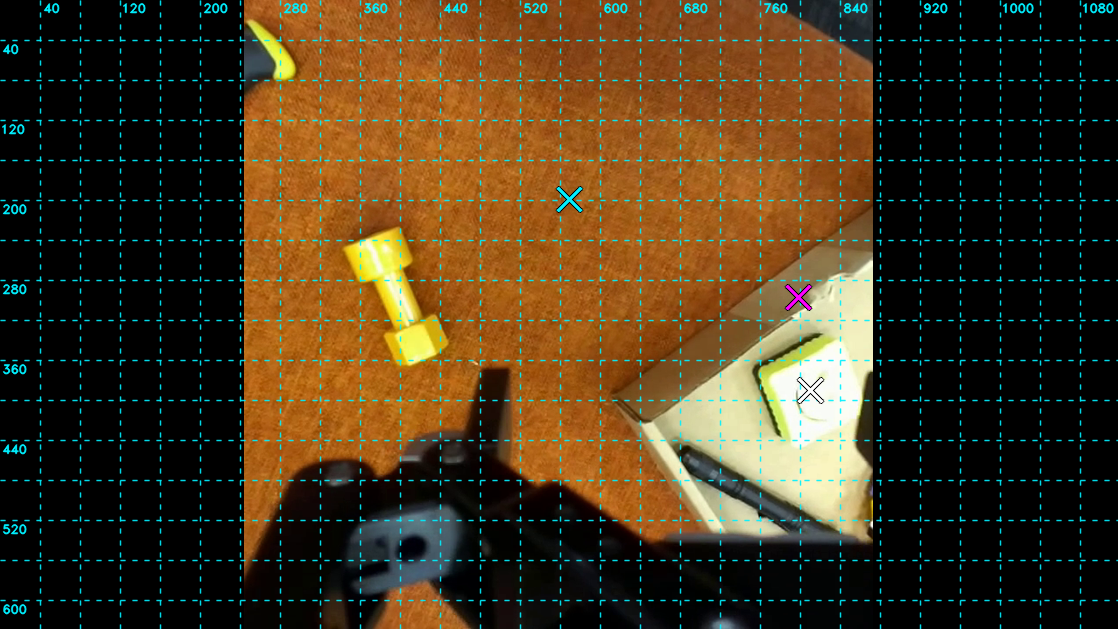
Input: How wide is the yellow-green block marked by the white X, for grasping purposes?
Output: around 2.2 in
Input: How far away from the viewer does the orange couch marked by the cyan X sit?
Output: around 14.0 in
